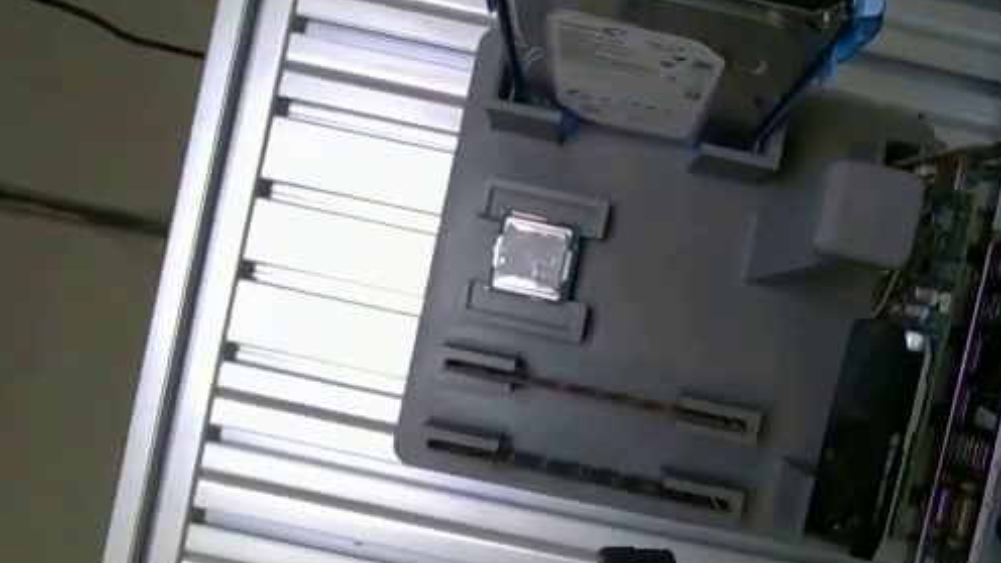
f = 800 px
<question>Tell me how wide the square silver processor chip @ 531,263 is. Measure in centimetres. Round it. Format: JSON</question>
<answer>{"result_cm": 4}</answer>
<question>Where along the depth axis is the square silver processor chip @ 531,263, counting from the camera? Measure in centimetres. Round it. Format: JSON</question>
<answer>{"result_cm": 36}</answer>
